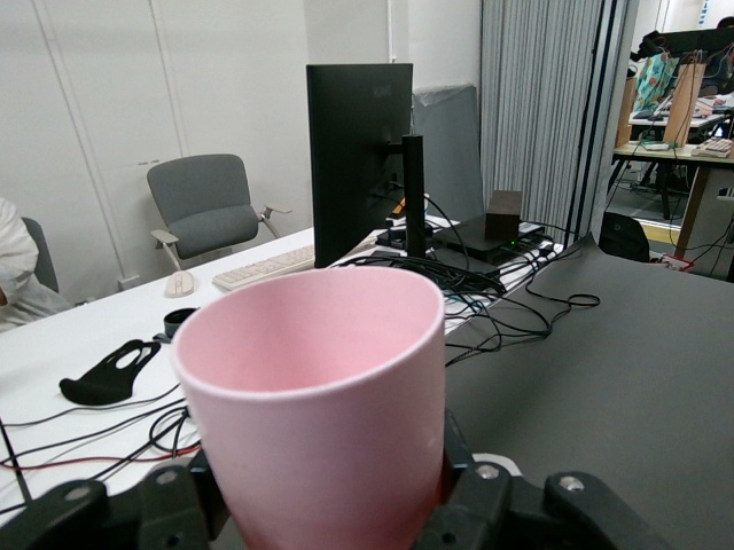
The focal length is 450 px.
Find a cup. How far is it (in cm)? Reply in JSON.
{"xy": [310, 371], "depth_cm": 15.5}
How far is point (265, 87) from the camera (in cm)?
232.4
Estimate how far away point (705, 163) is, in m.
2.099
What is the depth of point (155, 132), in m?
2.005
